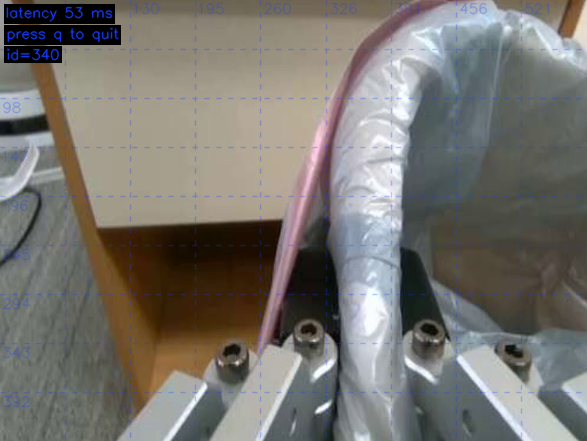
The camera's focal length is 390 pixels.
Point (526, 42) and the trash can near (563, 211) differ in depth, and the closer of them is point (526, 42).
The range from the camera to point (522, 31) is 4.2 in.
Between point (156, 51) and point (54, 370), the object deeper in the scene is point (54, 370).
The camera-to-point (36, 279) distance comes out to 26.3 in.
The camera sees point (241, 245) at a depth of 25.0 in.
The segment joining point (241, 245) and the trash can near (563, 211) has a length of 20.5 in.
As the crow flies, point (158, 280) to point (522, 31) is 19.6 in.
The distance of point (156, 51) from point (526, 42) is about 8.9 in.
